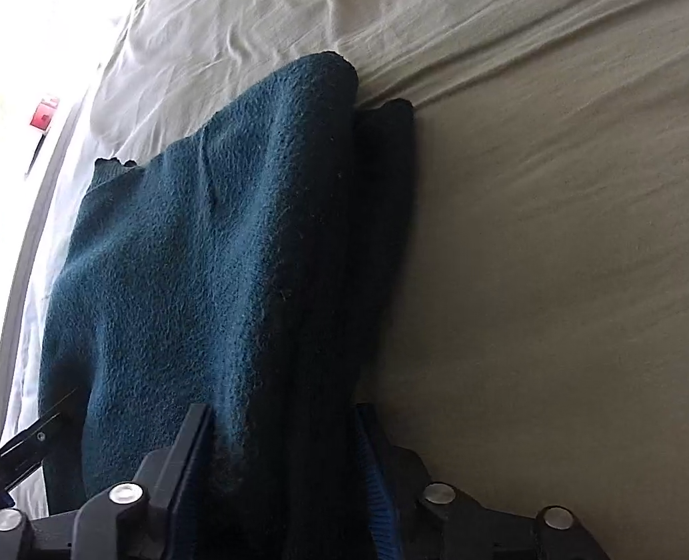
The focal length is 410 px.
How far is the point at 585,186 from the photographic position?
10.8 centimetres

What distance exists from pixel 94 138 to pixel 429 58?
19.48 inches

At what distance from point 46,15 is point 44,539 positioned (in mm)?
2644

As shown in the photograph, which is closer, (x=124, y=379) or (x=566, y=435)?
(x=566, y=435)

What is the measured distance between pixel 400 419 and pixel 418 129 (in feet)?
0.357

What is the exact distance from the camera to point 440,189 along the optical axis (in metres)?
0.141

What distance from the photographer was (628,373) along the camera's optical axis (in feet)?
0.284

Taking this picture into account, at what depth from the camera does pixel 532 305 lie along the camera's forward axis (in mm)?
109

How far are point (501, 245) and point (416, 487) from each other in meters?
0.076

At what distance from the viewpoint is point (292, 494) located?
0.300ft

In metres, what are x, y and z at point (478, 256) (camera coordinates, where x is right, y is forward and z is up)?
(0.042, 0.125, 0.008)

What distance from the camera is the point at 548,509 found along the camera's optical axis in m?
0.070

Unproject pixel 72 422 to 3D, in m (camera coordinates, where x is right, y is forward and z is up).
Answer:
(-0.156, 0.190, -0.082)

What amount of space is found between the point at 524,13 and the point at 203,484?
20.6 centimetres

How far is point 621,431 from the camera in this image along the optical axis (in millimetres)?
83

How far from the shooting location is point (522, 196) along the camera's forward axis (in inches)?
4.76

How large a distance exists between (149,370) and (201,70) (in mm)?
284

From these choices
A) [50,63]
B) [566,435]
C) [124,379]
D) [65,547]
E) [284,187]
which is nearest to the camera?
[65,547]

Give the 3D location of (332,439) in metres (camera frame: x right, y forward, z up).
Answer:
(-0.002, 0.103, -0.042)

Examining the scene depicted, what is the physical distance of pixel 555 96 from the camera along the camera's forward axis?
12.2 cm

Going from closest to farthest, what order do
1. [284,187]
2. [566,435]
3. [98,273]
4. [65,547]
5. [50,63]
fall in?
[65,547] < [566,435] < [284,187] < [98,273] < [50,63]

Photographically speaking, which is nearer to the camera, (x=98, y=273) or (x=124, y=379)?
(x=124, y=379)

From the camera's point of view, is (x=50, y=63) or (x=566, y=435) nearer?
(x=566, y=435)
